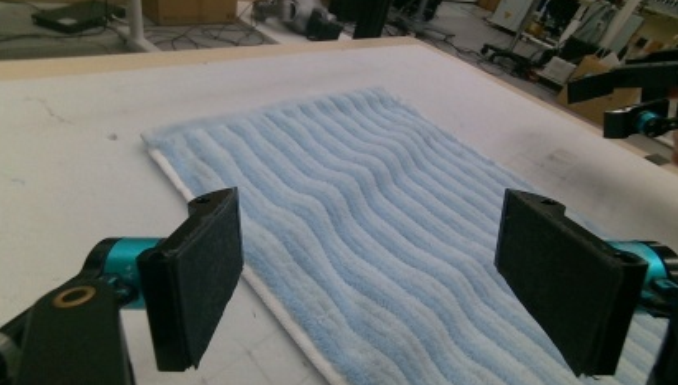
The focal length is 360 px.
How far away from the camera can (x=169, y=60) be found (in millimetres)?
338

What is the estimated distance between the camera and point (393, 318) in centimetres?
18.1

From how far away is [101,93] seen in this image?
0.27 m

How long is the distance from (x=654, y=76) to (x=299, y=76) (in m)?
0.32

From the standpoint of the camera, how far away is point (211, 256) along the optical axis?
0.08 m

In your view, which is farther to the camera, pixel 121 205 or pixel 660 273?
pixel 121 205

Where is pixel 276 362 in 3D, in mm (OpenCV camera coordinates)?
(-26, 72, 150)

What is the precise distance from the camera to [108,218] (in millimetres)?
183

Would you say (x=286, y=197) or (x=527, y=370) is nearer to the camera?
(x=527, y=370)

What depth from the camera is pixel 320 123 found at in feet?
1.04

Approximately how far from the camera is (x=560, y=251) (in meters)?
0.08

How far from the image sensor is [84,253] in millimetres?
165

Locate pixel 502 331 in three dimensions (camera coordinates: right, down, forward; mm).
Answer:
(88, 75, 192)

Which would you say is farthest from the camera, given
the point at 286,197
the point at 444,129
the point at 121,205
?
the point at 444,129

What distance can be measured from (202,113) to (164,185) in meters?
0.09

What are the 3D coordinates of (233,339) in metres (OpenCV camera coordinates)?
(-0.045, 0.063, 0.153)

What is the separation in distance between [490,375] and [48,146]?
0.28m

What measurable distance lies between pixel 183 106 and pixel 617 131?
337 millimetres

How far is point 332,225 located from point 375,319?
0.214 feet

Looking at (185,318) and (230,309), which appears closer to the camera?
(185,318)

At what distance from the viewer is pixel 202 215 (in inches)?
3.25

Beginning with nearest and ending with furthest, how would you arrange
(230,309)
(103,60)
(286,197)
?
(230,309)
(286,197)
(103,60)

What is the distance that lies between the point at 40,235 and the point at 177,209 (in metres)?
0.06
